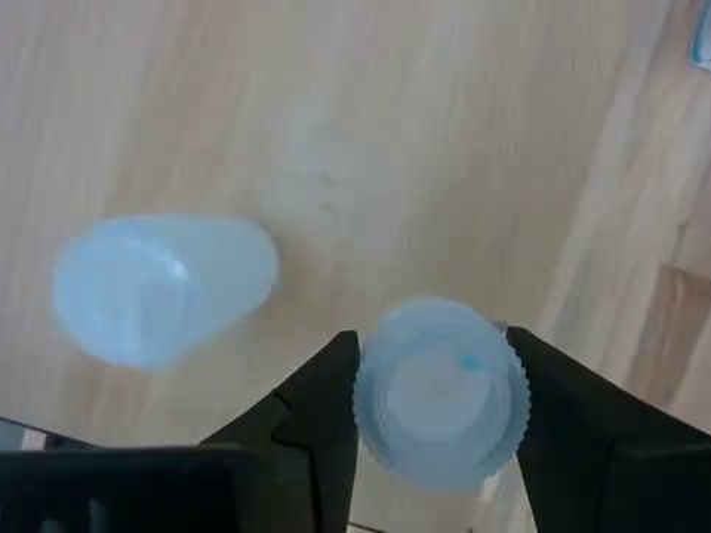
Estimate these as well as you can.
**Question:** What's the straight distance from pixel (97, 372) over to pixel (548, 163) (mm)?
**Answer:** ~163 mm

**Question:** Tell me which of the plain white bottle near (165, 289) and pixel (97, 372) sits nearer to the lens.
**Answer:** the plain white bottle near (165, 289)

**Question:** how far apart pixel (375, 265) and the plain white bottle near (165, 289)
Measure in mm.
**Answer:** ~70 mm

**Question:** Could you work out the distance between pixel (473, 116) and pixel (369, 310) (mm)?
**Answer:** ~68 mm

**Question:** Compute the depth of pixel (375, 265) in camera coordinates. Measure in mm.
**Answer:** ~153 mm

**Question:** How far off is pixel (94, 175) from whoever took this picture (mm)?
**Answer:** ~159 mm

